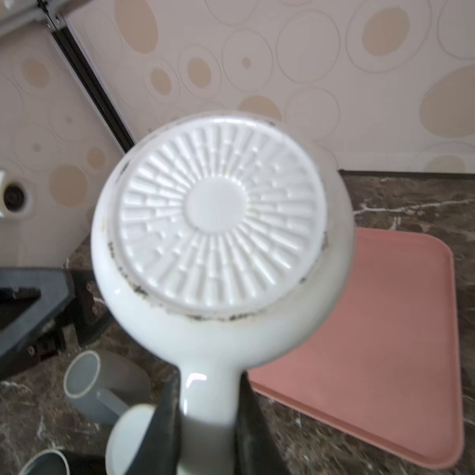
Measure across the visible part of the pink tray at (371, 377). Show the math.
Physical size ~ 27.1 cm
Opposite edges: (346, 431), (434, 238)
Apparent size = sqrt((434 - 346)**2 + (431 - 238)**2) = 212 px
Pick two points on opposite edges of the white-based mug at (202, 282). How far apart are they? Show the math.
Physical size ~ 7.7 cm
Opposite edges: (94, 216), (301, 342)
Apparent size = sqrt((301 - 94)**2 + (342 - 216)**2) = 242 px
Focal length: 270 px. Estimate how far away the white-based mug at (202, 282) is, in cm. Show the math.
Distance from the camera = focal length * physical size / apparent size = 270 * 7.7 / 242 = 8.6 cm
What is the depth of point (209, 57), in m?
0.53
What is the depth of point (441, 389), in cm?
28.0
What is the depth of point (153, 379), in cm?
40.2
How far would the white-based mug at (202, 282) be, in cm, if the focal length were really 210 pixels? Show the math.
Distance from the camera = focal length * physical size / apparent size = 210 * 7.7 / 242 = 6.7 cm
